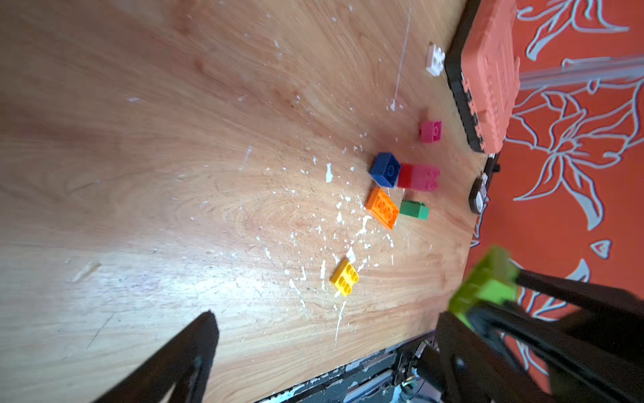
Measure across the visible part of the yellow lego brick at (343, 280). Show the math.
True size ~ 3.2 cm
Opposite edges: (338, 290), (352, 266)
Apparent size = sqrt((352 - 338)**2 + (290 - 266)**2) = 28 px
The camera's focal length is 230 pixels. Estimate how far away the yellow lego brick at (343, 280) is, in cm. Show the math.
Depth = focal length * true size / apparent size = 230 * 3.2 / 28 = 26.3 cm
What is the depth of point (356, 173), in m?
0.28
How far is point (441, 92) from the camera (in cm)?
39.6
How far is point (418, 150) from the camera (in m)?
0.37
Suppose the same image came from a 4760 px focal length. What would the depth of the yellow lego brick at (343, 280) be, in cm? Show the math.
Depth = focal length * true size / apparent size = 4760 * 3.2 / 28 = 544.0 cm
